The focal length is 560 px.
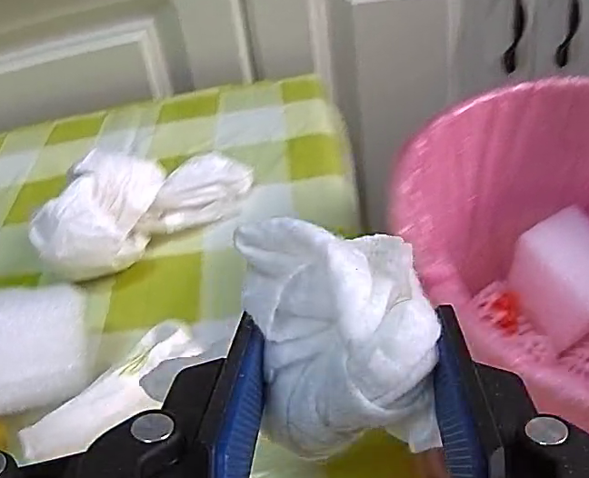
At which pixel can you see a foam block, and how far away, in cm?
[571, 278], 31.8 cm

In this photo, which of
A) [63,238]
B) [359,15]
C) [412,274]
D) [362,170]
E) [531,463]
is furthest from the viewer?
[362,170]

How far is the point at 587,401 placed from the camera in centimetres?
15.2

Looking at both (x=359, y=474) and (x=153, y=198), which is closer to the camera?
(x=359, y=474)

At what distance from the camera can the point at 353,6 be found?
495 millimetres

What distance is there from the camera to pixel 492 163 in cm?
32.3

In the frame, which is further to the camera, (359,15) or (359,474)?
(359,15)

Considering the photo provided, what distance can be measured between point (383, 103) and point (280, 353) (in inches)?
19.42

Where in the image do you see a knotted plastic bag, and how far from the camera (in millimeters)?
(125,205), 319 millimeters

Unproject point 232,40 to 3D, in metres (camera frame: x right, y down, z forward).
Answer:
(-0.062, -0.188, 0.510)

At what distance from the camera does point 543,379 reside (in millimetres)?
160

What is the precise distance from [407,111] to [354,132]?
0.202 ft

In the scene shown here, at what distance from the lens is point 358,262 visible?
110 mm

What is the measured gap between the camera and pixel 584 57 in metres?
0.540

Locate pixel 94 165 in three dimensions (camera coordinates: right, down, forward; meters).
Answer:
(-0.119, -0.041, 0.316)

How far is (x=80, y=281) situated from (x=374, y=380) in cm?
27.9

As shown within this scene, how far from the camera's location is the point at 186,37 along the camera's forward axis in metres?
0.503

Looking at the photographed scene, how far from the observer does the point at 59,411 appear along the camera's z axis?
20.2 cm

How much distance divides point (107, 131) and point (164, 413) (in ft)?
1.445
